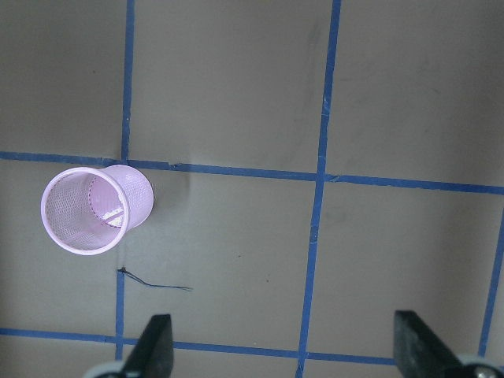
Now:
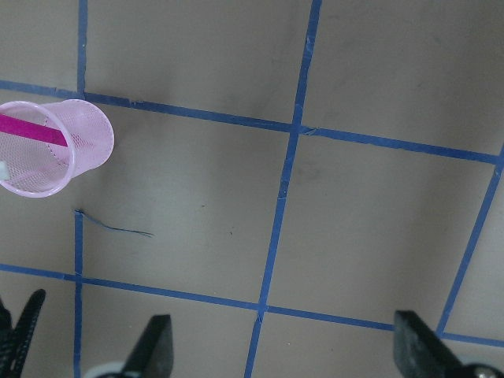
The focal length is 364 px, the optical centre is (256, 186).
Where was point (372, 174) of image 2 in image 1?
[394, 213]
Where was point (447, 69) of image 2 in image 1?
[449, 115]
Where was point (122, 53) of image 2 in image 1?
[162, 123]
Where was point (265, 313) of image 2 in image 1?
[306, 360]
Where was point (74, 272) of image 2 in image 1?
[115, 334]
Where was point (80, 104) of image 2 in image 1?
[126, 168]
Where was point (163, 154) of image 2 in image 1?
[200, 210]
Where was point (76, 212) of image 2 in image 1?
[118, 271]
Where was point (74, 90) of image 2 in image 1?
[118, 158]
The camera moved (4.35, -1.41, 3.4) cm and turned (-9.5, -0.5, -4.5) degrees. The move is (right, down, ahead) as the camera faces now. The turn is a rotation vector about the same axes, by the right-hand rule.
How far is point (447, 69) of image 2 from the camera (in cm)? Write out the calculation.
Match in image 1: (449, 115)
Lens distortion: small
Corrected for the turn = (449, 115) rotated by (9.5, 0.5, 4.5) degrees = (469, 66)
Disparity in x = 469 - 447 = 22 px
Pixels from centre = 469 - 256 = 213 px
Depth = (focal length * move right - pixels from centre * move ahead) / disparity = (364 * 4.35 - 213 * 3.4) / 22 = (1583.4 - 724.2) / 22 = 859.2 / 22 = 39.1 cm
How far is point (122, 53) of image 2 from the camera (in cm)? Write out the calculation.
Match in image 1: (162, 123)
Lens distortion: small
Corrected for the turn = (162, 123) rotated by (9.5, 0.5, 4.5) degrees = (169, 51)
Disparity in x = 169 - 122 = 47 px
Pixels from centre = 169 - 256 = -87 px
Depth = (focal length * move right - pixels from centre * move ahead) / disparity = (364 * 4.35 - (-87) * 3.4) / 47 = (1583.4 - (-295.8)) / 47 = 1879.2 / 47 = 40.0 cm
